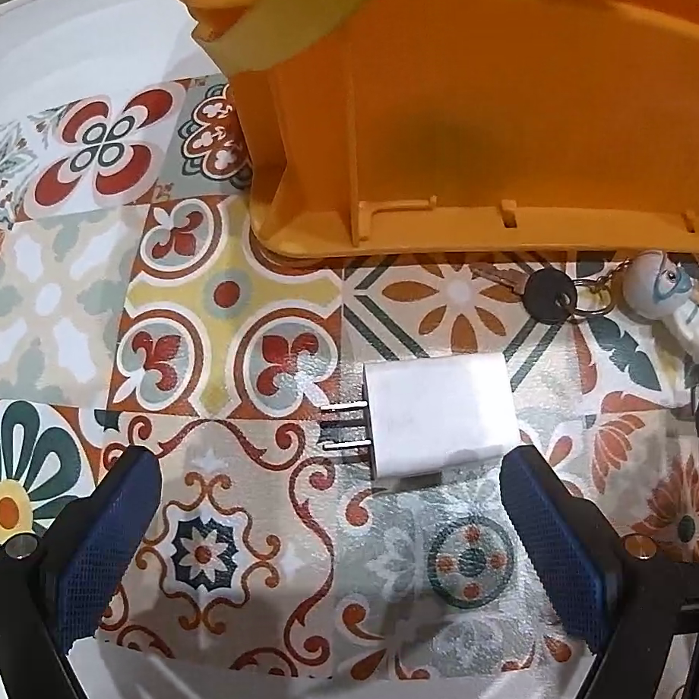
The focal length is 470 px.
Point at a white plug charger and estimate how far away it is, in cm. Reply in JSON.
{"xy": [438, 419], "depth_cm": 13.7}
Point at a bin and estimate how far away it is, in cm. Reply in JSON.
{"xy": [526, 59], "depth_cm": 9.9}
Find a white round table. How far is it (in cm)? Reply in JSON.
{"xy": [61, 20], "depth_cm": 32.4}
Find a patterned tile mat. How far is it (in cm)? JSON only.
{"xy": [47, 294], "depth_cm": 19.4}
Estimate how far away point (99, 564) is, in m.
0.076
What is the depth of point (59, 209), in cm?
21.5
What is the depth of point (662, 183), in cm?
14.8
